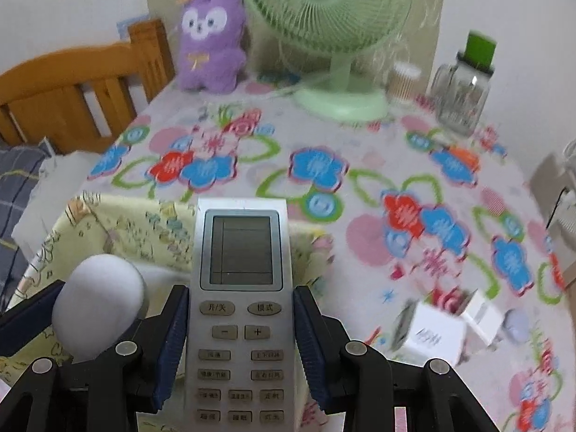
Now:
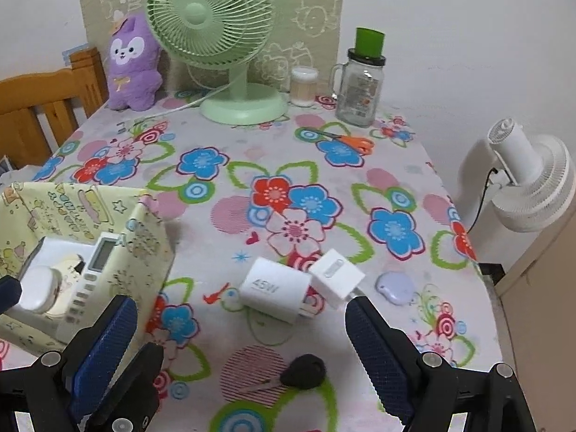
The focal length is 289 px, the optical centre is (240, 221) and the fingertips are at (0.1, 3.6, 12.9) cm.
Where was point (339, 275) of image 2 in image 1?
[485, 320]
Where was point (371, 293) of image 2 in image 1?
[503, 335]
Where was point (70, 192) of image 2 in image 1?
[185, 217]
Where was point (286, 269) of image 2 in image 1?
[443, 316]
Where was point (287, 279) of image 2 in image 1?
[447, 328]
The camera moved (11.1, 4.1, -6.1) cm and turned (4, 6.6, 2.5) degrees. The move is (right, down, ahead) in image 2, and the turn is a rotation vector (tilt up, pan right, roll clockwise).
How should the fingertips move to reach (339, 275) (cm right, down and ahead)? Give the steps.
Match in image 1: (485, 320)
Lens distortion: too large to triangulate
Depth by eye ~ 25.7 cm
Right of the camera ~ 9.3 cm
Down from the camera ~ 5.0 cm
From the fingertips = (right, down, depth) - fingertips = (9.3, 5.0, 25.7) - (0.1, 3.6, 12.9) = (9.2, 1.4, 12.8) cm
Between the fingers? no
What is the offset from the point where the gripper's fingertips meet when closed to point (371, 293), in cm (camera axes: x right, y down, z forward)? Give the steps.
Match in image 1: (503, 335)
Lens distortion: too large to triangulate
Depth by eye ~ 26.8 cm
Right of the camera ~ 13.5 cm
Down from the camera ~ 7.4 cm
From the fingertips = (right, down, depth) - fingertips = (13.5, 7.4, 26.8) - (0.1, 3.6, 12.9) = (13.4, 3.8, 13.9) cm
Between the fingers? no
